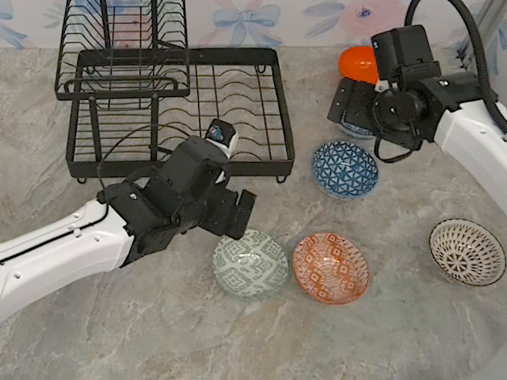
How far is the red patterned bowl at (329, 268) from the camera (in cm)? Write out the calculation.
Actual size ≈ 10.8 cm
Edge pixels: (305, 293), (353, 244)
Size in the image = sqrt((353 - 305)^2 + (293 - 244)^2) = 69 px
Focal length ≈ 560 px
Depth = focal length * actual size / size in the image = 560 * 10.8 / 69 = 87.7 cm
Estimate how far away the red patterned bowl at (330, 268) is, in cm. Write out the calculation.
Actual size ≈ 12.1 cm
Edge pixels: (301, 239), (358, 296)
Size in the image = sqrt((358 - 301)^2 + (296 - 239)^2) = 81 px
Depth = focal length * actual size / size in the image = 560 * 12.1 / 81 = 83.7 cm
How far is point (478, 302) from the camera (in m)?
0.886
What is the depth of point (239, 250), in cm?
91.4
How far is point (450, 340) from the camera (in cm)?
85.1
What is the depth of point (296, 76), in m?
1.185
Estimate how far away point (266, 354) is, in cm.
84.0
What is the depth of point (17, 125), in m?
1.108
